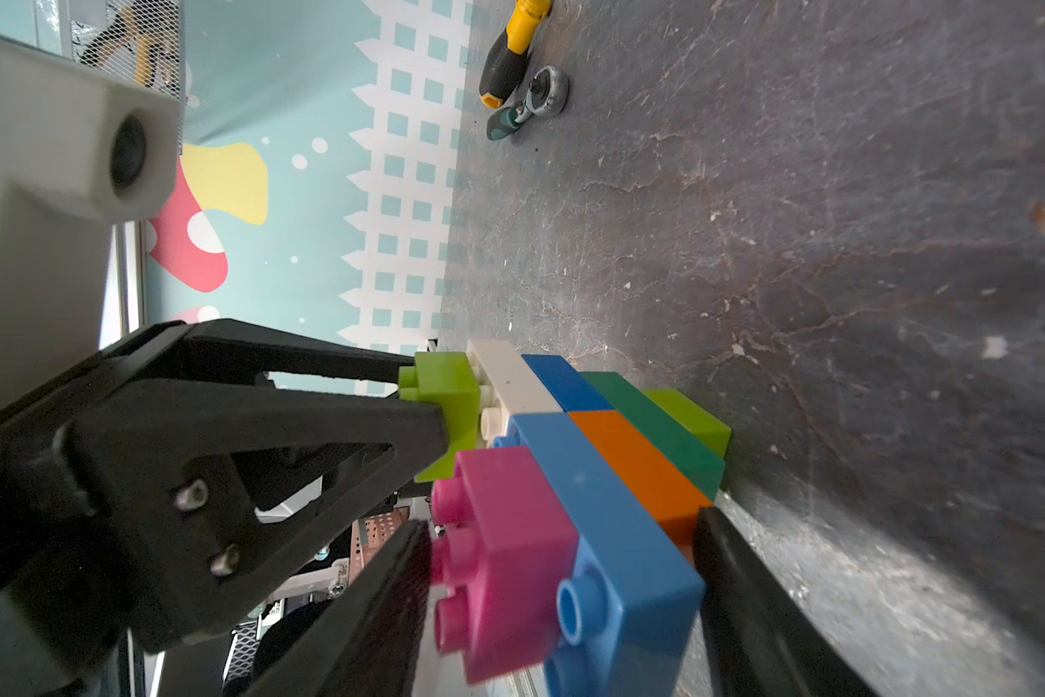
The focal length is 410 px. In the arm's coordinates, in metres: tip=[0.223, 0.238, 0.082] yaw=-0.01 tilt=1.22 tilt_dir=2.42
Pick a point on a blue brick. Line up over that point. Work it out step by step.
Blue brick: at (619, 657)
Spot straight below the gripper: (775, 518)
Error right in the image ≈ 0.022 m (as if seen from straight overhead; perspective puts the point's pixel left of the landing spot)
Error up in the image ≈ -0.011 m
Image right, in the arm's axes = (cos(yaw), sin(yaw)) = (cos(-0.01), sin(-0.01)) = (1.000, -0.010)
Image up, in the arm's axes = (-sin(yaw), cos(yaw)) = (0.010, 1.000)
Move = error right × image right + error up × image up = 0.022 × (1.000, -0.010) + (-0.011) × (0.010, 1.000) = (0.022, -0.011) m
Target = tip + move = (0.223, 0.238) + (0.022, -0.011) = (0.245, 0.227) m
Length of the move = √(0.022² + (-0.011)²) = 0.025 m
Already lined up (within 0.02 m)? 0.025 ≥ 0.02, so no
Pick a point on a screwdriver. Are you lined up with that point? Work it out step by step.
Screwdriver: at (504, 70)
Spot straight below the gripper: (775, 518)
Error right in the image ≈ -0.208 m
Error up in the image ≈ 0.295 m
Image right, in the arm's axes = (cos(yaw), sin(yaw)) = (cos(-0.01), sin(-0.01)) = (1.000, -0.010)
Image up, in the arm's axes = (-sin(yaw), cos(yaw)) = (0.010, 1.000)
Move = error right × image right + error up × image up = -0.208 × (1.000, -0.010) + 0.295 × (0.010, 1.000) = (-0.205, 0.297) m
Target = tip + move = (0.223, 0.238) + (-0.205, 0.297) = (0.018, 0.535) m
Length of the move = √((-0.205)² + 0.297²) = 0.361 m
Lined up (within 0.02 m)? 0.361 ≥ 0.02, so no
